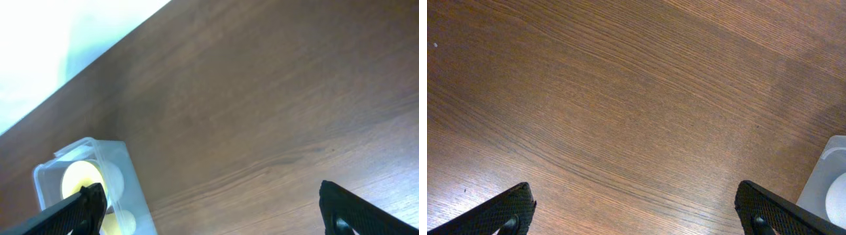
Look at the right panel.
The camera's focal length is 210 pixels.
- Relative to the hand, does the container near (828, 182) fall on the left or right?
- right
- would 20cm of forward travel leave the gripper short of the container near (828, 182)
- no
